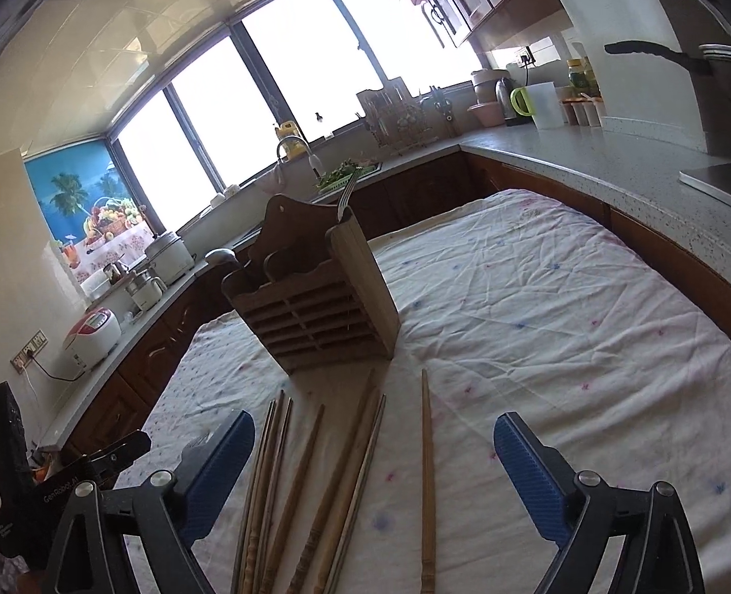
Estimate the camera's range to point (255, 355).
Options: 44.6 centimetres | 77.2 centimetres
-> 44.6 centimetres
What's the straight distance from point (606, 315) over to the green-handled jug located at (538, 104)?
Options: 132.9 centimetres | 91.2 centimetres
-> 91.2 centimetres
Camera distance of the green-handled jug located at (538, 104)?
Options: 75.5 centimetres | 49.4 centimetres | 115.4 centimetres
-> 75.5 centimetres
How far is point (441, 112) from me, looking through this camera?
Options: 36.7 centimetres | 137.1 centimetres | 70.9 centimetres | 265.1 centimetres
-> 137.1 centimetres
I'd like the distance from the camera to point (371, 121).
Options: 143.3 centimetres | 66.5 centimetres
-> 143.3 centimetres
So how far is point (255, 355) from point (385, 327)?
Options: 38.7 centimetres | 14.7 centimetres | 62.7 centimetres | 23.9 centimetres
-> 23.9 centimetres
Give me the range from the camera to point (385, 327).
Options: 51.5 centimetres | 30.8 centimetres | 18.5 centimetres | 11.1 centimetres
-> 30.8 centimetres
